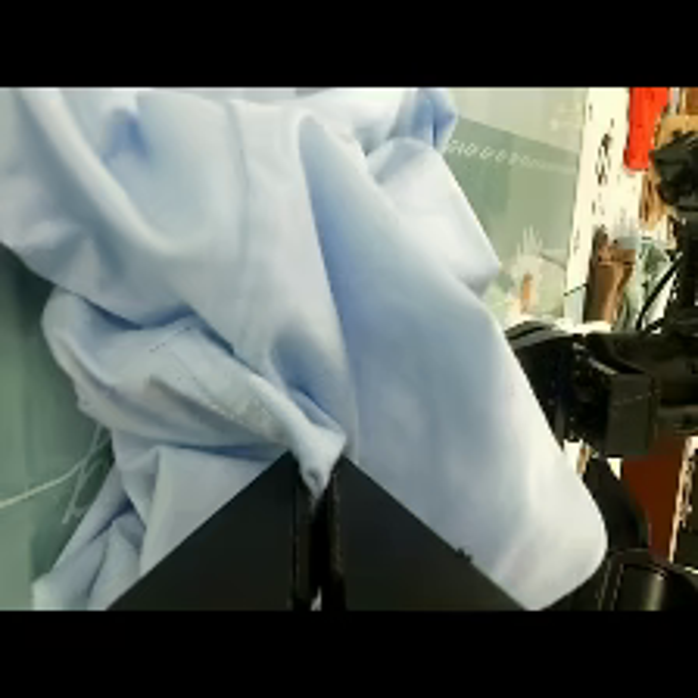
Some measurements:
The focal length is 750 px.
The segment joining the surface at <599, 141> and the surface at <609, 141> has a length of 5.9 cm.
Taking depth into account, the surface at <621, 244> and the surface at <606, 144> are 24.8 cm apart.
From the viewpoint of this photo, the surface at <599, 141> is 86.8 cm away.
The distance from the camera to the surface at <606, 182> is 93.3 cm.
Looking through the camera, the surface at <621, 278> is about 109.7 cm away.
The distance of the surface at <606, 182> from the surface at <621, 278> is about 21.1 cm.
